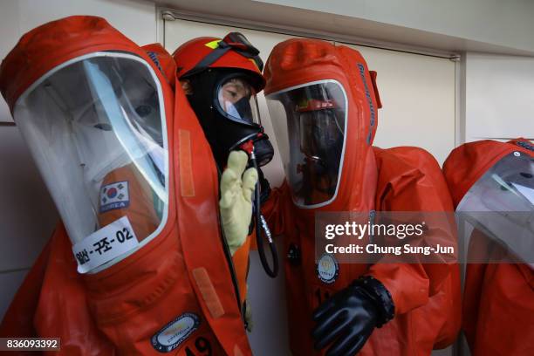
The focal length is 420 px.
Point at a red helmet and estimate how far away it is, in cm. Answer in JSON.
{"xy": [219, 57], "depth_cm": 108.4}
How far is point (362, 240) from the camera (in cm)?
119.3
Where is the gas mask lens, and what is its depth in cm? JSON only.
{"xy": [99, 150], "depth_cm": 87.9}
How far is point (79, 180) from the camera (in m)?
0.900
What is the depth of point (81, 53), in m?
0.828
